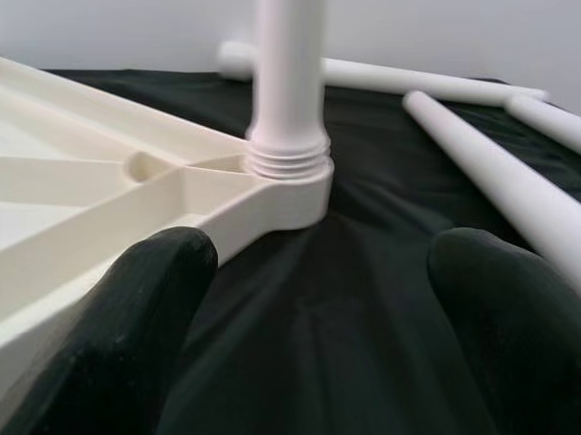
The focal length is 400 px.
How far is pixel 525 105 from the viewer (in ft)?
1.739

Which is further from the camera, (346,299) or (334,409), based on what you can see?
(346,299)

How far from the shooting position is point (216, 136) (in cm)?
28.6

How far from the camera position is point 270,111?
235mm

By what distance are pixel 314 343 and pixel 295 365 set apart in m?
0.015

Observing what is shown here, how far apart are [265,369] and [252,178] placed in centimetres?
11.6

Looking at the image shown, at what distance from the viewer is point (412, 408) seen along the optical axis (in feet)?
0.525

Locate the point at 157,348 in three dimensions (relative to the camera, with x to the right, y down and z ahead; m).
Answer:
(-0.023, 0.023, 0.070)

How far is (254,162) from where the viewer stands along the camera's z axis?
25.0cm

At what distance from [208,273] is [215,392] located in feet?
0.289

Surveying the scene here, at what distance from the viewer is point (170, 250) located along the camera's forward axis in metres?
0.084

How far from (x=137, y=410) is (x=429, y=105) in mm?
433

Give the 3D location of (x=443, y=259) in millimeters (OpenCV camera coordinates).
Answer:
(35, 10, 91)

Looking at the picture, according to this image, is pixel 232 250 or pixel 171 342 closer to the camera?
pixel 171 342

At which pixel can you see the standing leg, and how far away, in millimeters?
[287, 154], 242 millimeters

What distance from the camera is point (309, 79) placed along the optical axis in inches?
9.11

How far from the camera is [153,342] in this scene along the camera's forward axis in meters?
0.068

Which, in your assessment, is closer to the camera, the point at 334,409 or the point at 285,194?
the point at 334,409
